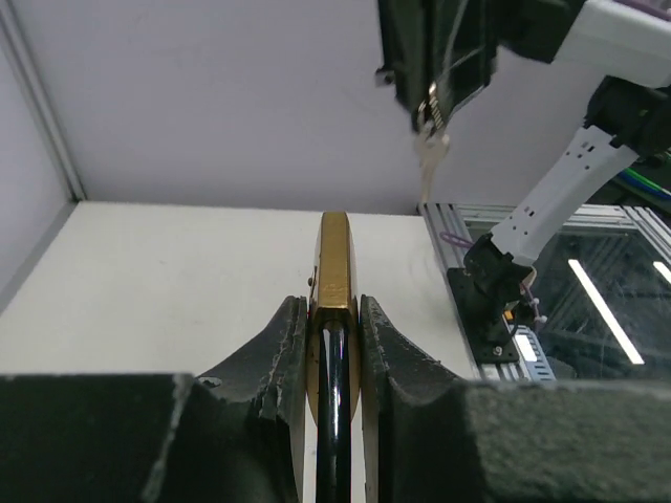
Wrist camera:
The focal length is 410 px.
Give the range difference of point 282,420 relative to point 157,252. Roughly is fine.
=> About -26 in.
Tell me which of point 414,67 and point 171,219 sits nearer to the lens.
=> Point 414,67.
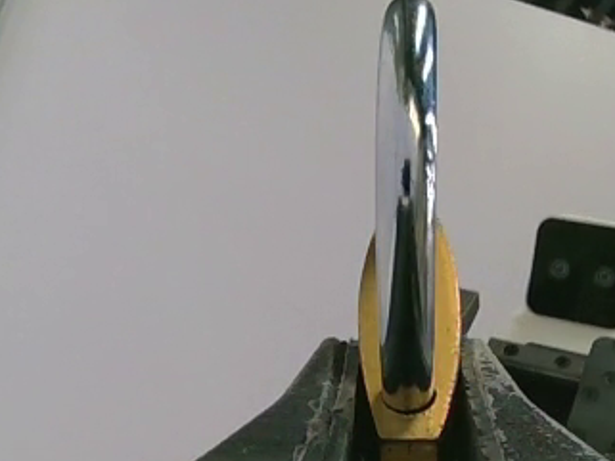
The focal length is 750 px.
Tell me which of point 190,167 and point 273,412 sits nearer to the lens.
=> Point 273,412.
